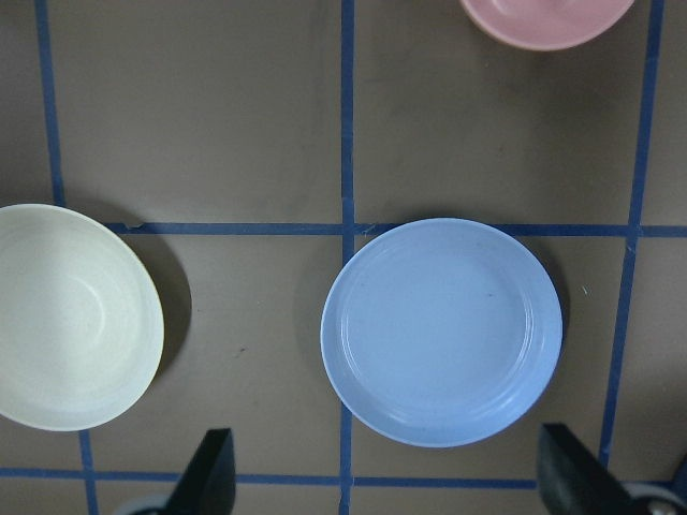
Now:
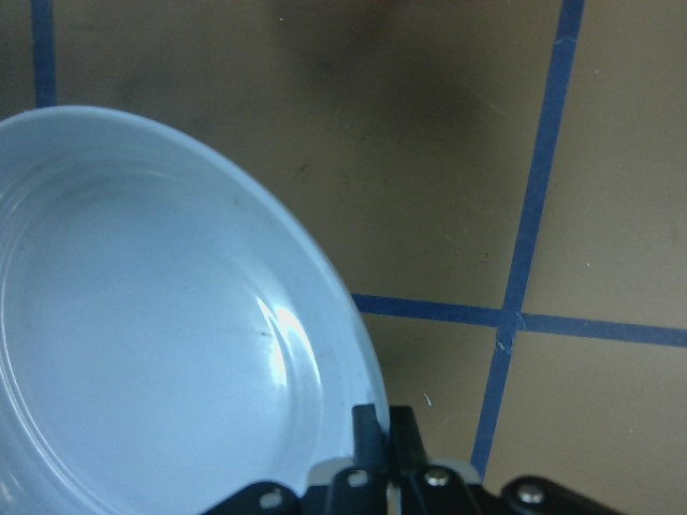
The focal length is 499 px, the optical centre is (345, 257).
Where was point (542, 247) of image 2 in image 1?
[649, 182]
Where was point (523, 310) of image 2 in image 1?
[641, 224]
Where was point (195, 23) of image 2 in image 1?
[436, 71]
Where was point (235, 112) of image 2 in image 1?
[459, 120]
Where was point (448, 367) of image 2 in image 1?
[596, 266]
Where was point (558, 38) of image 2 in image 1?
[647, 58]
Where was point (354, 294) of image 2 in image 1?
[534, 224]
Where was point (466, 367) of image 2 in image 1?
[608, 265]
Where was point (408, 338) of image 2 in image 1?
[570, 250]
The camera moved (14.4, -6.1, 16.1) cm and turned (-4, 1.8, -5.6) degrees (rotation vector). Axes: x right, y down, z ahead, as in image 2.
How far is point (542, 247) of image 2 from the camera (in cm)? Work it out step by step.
In image 1: (649, 182)
Lens distortion: small
Without the rotation = (649, 182) rotated by (4, -1.8, 5.6) degrees = (639, 177)
Shift in x = 639 - 542 = 97 px
Pixels from centre = 639 - 345 = 294 px
Depth = (focal length × move right - pixels from centre × move ahead) / shift = (499 × 14.4 - 294 × 16.1) / 97 = (7185.6 - 4733.4) / 97 = 2452.2 / 97 = 25.3 cm
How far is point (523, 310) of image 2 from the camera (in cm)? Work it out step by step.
In image 1: (641, 224)
Lens distortion: small
Without the rotation = (641, 224) rotated by (4, -1.8, 5.6) degrees = (625, 218)
Shift in x = 625 - 523 = 102 px
Pixels from centre = 625 - 345 = 280 px
Depth = (focal length × move right - pixels from centre × move ahead) / shift = (499 × 14.4 - 280 × 16.1) / 102 = (7185.6 - 4508) / 102 = 2677.6 / 102 = 26.3 cm
